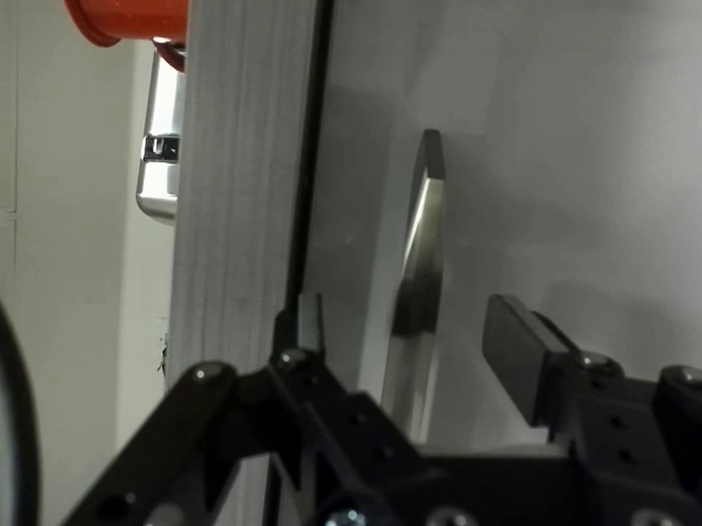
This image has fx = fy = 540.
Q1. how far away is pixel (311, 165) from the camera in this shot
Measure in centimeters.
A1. 17.3 centimeters

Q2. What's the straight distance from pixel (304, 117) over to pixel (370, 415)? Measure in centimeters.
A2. 9.7 centimeters

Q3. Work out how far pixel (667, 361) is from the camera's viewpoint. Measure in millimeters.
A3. 189 millimeters

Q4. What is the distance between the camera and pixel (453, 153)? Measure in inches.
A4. 7.1 inches

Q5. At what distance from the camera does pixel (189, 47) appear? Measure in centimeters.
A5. 15.5 centimeters

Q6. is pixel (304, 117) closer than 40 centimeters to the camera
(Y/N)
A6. Y

